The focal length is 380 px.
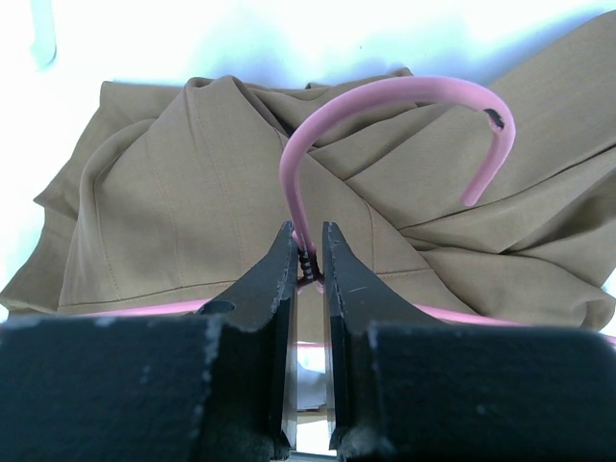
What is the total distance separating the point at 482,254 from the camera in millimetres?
247

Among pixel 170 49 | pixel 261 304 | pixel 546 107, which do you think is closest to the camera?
pixel 261 304

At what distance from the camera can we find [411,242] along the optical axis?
9.86 inches

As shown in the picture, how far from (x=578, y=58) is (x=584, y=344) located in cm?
24.9

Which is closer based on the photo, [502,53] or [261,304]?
[261,304]

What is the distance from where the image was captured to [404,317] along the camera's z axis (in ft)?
0.233

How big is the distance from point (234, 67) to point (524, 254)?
0.841ft

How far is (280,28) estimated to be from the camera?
0.956 feet

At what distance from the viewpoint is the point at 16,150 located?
32.3 cm

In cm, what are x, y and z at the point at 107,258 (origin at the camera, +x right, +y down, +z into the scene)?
(-13.5, 1.6, 24.6)

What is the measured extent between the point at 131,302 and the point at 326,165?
158 millimetres

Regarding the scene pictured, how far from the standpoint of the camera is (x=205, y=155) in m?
0.234

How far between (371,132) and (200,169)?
0.113 metres

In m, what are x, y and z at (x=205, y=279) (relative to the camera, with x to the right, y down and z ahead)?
(-0.069, 0.029, 0.241)

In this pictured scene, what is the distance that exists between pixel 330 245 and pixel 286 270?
22 mm

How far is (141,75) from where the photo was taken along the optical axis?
306 mm

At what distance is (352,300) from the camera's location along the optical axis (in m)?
0.077

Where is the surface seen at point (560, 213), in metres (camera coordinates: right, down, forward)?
(0.167, -0.014, 0.251)

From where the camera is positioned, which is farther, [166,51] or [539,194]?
[166,51]

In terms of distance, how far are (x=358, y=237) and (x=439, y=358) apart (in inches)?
7.88

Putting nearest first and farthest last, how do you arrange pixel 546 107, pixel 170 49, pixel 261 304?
1. pixel 261 304
2. pixel 546 107
3. pixel 170 49

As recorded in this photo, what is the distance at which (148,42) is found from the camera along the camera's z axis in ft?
0.996

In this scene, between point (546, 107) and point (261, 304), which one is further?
point (546, 107)
